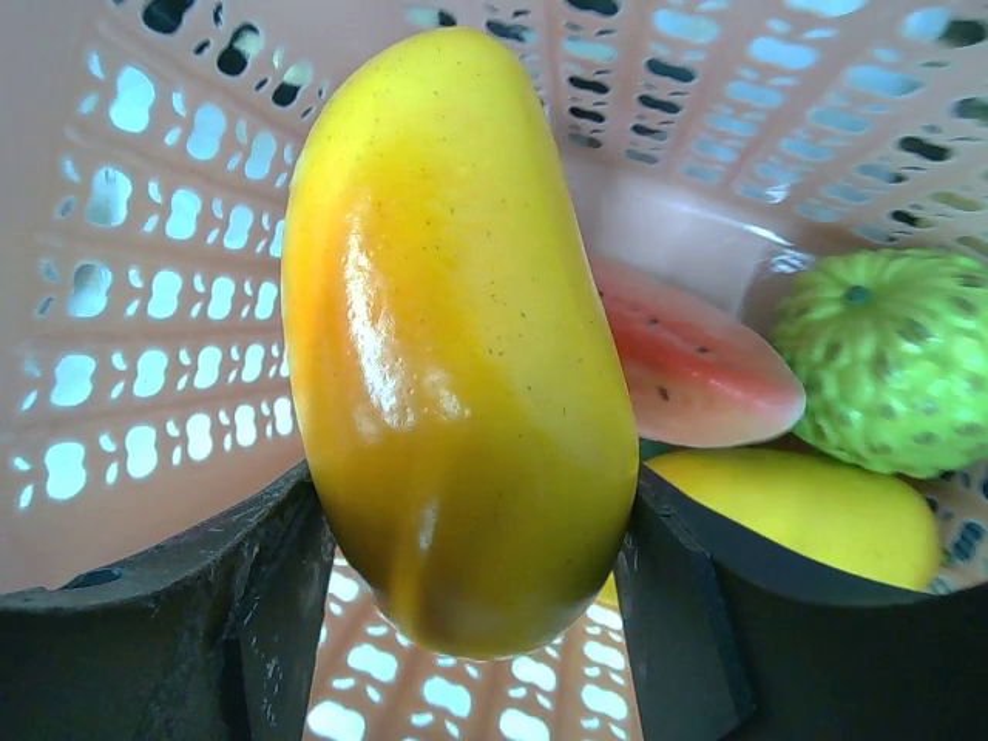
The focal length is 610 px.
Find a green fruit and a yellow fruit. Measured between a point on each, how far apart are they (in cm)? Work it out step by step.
Green fruit: at (883, 331), depth ≈ 17.7 cm
Yellow fruit: at (460, 392), depth ≈ 9.4 cm
Offset in the image plane ≈ 12.1 cm
Depth offset = 17.7 - 9.4 = 8.3 cm
Total distance = √(offset in the image plane² + depth offset²) = √(12.1² + 8.3²) = 14.7 cm
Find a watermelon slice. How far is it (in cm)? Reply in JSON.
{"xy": [707, 385], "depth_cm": 18.4}
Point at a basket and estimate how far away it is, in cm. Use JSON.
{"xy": [752, 138], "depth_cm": 17.2}
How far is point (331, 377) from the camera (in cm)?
10.0
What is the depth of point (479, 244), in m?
0.096
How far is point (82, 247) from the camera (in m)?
0.137
